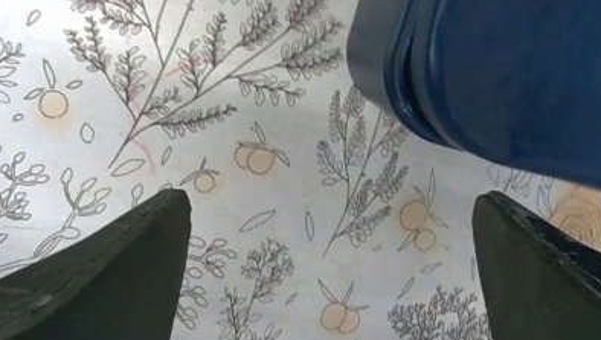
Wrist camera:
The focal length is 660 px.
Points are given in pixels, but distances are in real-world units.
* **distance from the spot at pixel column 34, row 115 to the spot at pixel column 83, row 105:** 1.5 centimeters
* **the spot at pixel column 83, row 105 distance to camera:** 21.6 centimeters
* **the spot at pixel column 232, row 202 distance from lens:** 23.1 centimeters
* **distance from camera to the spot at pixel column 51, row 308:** 8.5 centimeters
